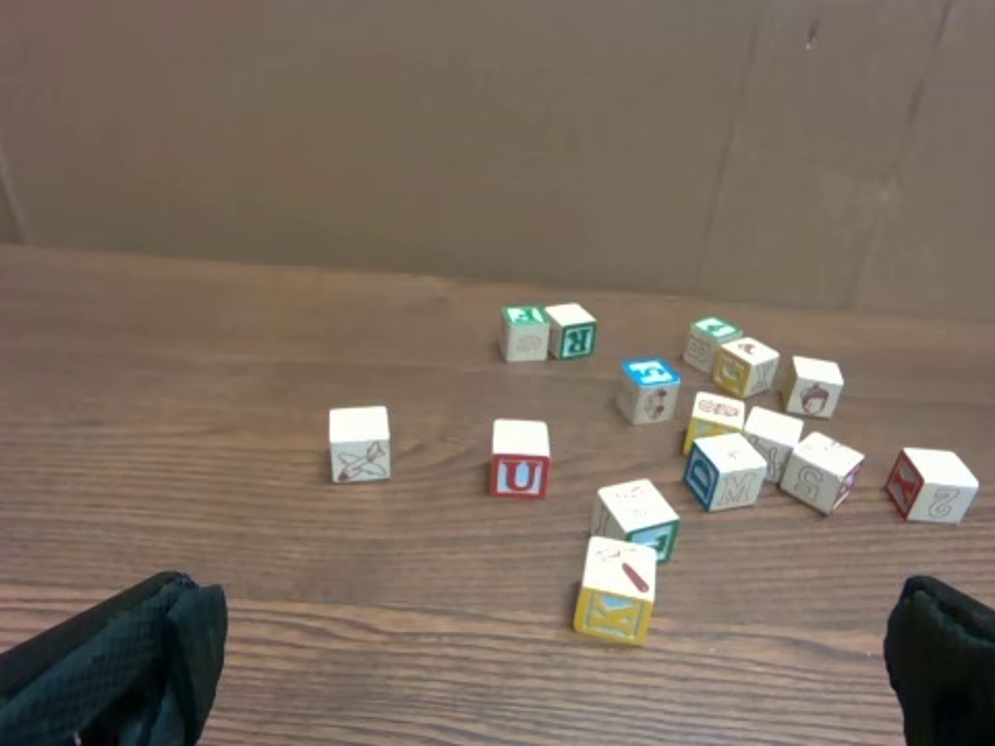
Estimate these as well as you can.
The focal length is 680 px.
In the camera image, if the gripper moves a little to the left, is it moving toward or away from the blue-faced cube at pixel (635,517)?
A. toward
B. away from
Answer:
B.
If the camera were level and pointing due north, would the yellow-sided cube at pixel (718,411) be toward the west or east?
A. west
B. east
Answer:
B.
If the yellow-sided cube at pixel (718,411) slid straight away from the gripper, which way would it move across this image, right or left?
A. left
B. right
Answer:
B.
Suppose the smooth wooden cube at pixel (357,423) is pushed on its right side, camera view. Does it slide toward the lettered cube at pixel (616,599)?
A. no
B. yes
Answer:
A.
To approach the blue-faced cube at pixel (635,517) from its side facing away from the gripper, should you come in from the left or right, in the camera's view?
A. right
B. left
Answer:
A.
